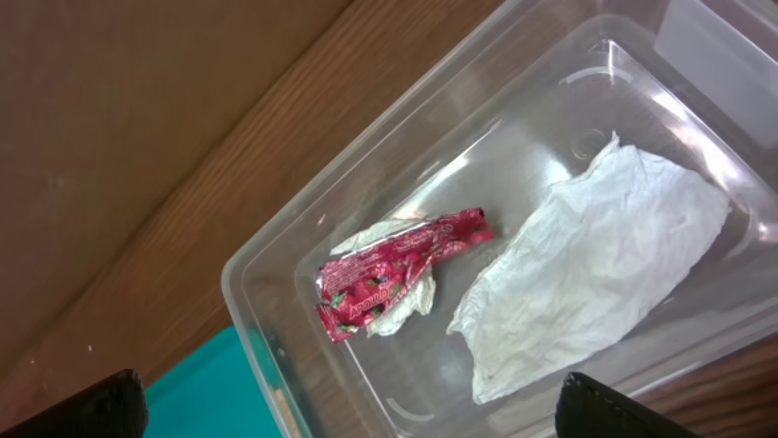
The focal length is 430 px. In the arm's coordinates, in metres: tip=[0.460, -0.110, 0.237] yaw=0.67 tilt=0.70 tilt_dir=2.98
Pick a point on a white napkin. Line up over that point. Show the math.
White napkin: pixel (623, 227)
Where the gripper would land: (516, 310)
Error right in the image ≈ 0.063 m
Error up in the image ≈ 0.054 m
Image right, in the arm's axes = (cos(yaw), sin(yaw)) = (cos(0.67), sin(0.67)) = (0.784, 0.621)
Image up, in the arm's axes = (-sin(yaw), cos(yaw)) = (-0.621, 0.784)
Move = error right × image right + error up × image up = 0.063 × (0.784, 0.621) + 0.054 × (-0.621, 0.784) = (0.016, 0.081) m
Goal = tip + move = (0.460, -0.110) + (0.016, 0.081) = (0.476, -0.029) m
Length of the move = √(0.016² + 0.081²) = 0.083 m
Already lined up (within 0.02 m)? 0.083 ≥ 0.02, so no
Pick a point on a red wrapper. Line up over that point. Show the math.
Red wrapper: pixel (367, 279)
Where the gripper would land: (516, 310)
Error right in the image ≈ -0.099 m
Error up in the image ≈ 0.020 m
Image right, in the arm's axes = (cos(yaw), sin(yaw)) = (cos(0.67), sin(0.67)) = (0.784, 0.621)
Image up, in the arm's axes = (-sin(yaw), cos(yaw)) = (-0.621, 0.784)
Move = error right × image right + error up × image up = -0.099 × (0.784, 0.621) + 0.020 × (-0.621, 0.784) = (-0.090, -0.046) m
Goal = tip + move = (0.460, -0.110) + (-0.090, -0.046) = (0.370, -0.156) m
Length of the move = √((-0.090)² + (-0.046)²) = 0.101 m
Already lined up (within 0.02 m)? 0.101 ≥ 0.02, so no
